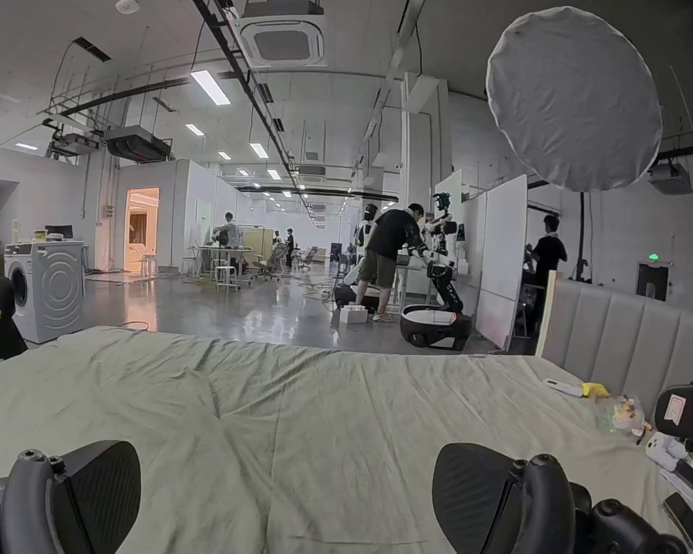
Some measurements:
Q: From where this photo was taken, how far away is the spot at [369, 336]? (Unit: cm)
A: About 311.6 cm
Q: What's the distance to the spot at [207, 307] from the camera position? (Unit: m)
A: About 3.743 m
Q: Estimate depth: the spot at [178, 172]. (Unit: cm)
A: About 610.8 cm
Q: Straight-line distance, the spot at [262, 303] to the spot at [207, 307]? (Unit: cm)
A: About 87.0 cm
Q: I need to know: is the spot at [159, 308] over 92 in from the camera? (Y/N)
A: Y
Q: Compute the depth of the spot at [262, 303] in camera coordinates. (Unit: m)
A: About 4.318 m
